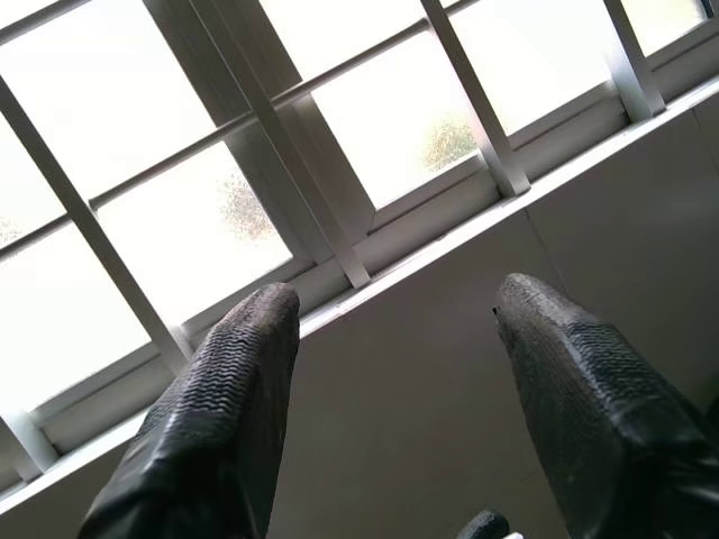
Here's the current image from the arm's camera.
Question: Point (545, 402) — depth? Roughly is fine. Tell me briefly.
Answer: That's 3 in.

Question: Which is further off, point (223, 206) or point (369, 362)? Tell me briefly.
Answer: I'd go with point (223, 206).

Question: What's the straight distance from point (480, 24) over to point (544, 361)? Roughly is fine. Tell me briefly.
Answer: About 21 in apart.

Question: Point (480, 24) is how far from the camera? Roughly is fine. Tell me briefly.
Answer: Maybe 20 in.

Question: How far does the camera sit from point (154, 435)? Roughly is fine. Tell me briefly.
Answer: The camera is 2 in from point (154, 435).

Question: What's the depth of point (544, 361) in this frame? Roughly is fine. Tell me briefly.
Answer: Roughly 3 in.

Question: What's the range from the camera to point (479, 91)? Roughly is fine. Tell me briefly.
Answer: 18 in.

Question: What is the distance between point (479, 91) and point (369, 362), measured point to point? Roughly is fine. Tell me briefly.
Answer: Around 11 in.

